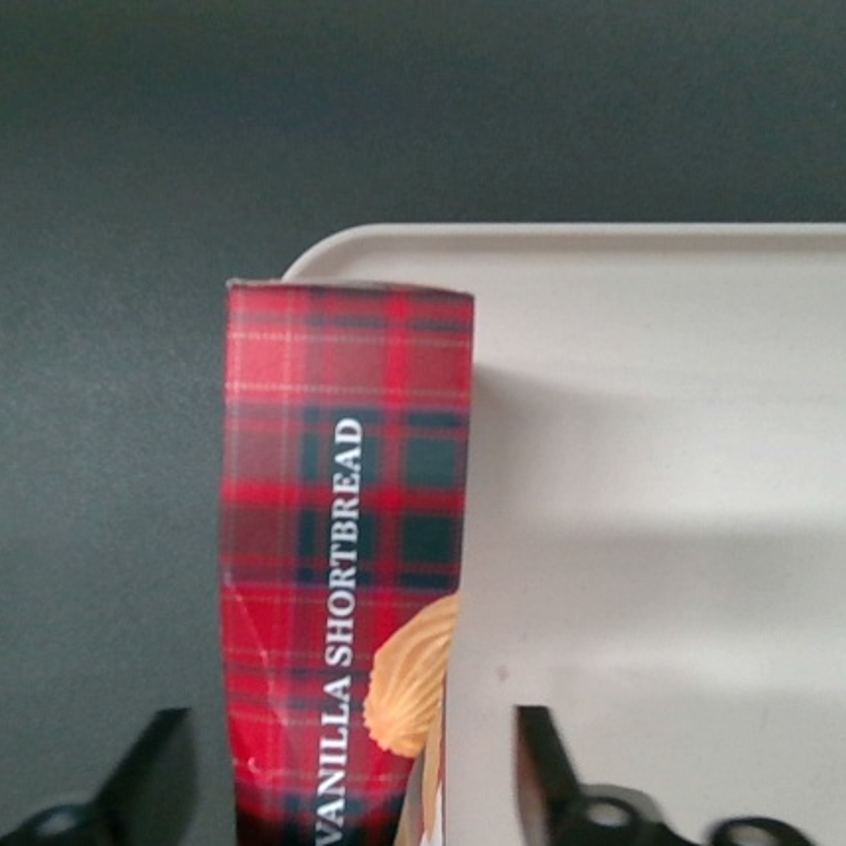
The red cookie box near (342, 594): how far above or below the gripper axis, as the wrist camera sees it?
=> up by 41 mm
